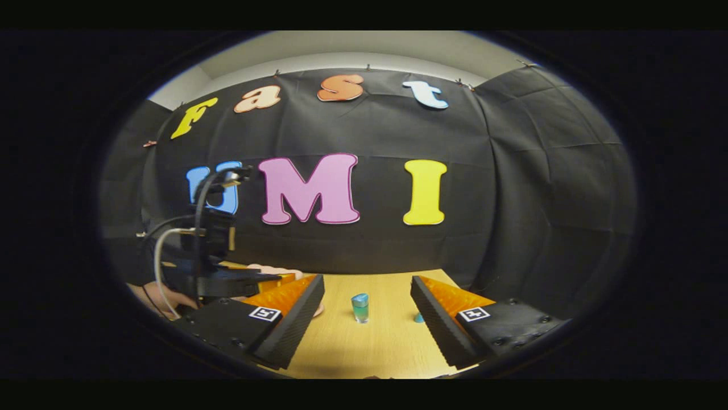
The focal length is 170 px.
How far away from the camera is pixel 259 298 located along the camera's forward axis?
0.277 feet

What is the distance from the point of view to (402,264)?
0.68 metres

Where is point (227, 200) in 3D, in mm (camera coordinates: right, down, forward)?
(-590, -88, 546)

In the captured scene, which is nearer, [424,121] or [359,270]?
[424,121]

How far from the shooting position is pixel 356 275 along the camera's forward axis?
26.47 inches

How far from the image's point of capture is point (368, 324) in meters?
0.39

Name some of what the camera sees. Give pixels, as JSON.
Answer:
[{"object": "cable", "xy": [157, 264]}, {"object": "suitcase", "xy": [273, 270]}, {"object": "small teal bottle", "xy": [359, 307]}]

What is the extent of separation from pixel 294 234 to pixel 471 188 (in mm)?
736

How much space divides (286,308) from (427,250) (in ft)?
2.17

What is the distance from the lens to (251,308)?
6.4 centimetres

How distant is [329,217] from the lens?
59.6 centimetres

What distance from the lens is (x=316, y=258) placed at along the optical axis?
65.1 cm

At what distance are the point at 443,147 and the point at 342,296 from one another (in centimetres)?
72.0

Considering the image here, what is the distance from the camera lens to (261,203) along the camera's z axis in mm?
567

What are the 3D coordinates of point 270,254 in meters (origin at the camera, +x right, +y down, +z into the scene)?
(-0.400, 0.172, 0.638)

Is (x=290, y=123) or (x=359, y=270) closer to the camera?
(x=290, y=123)

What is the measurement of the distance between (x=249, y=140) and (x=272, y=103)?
0.686ft
